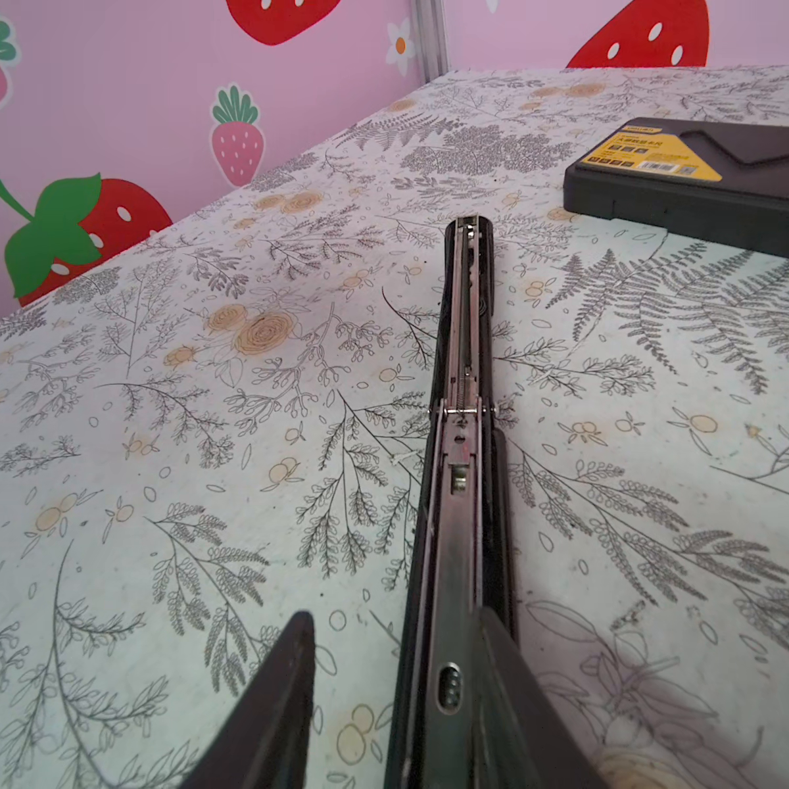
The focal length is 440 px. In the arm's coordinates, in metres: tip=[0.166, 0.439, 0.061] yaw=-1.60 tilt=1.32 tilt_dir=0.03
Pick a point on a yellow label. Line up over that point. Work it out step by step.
Yellow label: pixel (638, 149)
Where the gripper would land: (407, 672)
Gap right in the image ≈ 0.159 m
Gap up in the image ≈ 0.257 m
Image right, in the arm's axes = (cos(yaw), sin(yaw)) = (cos(-1.60), sin(-1.60)) = (-0.029, -1.000)
Image up, in the arm's axes = (-sin(yaw), cos(yaw)) = (1.000, -0.029)
Move = gap right × image right + gap up × image up = 0.159 × (-0.029, -1.000) + 0.257 × (1.000, -0.029) = (0.252, -0.166) m
New position = tip + move = (0.166, 0.439) + (0.252, -0.166) = (0.418, 0.273) m
Distance to move = √(0.252² + (-0.166)²) = 0.302 m
Lined up to begin with (within 0.02 m)? 0.302 ≥ 0.02, so no
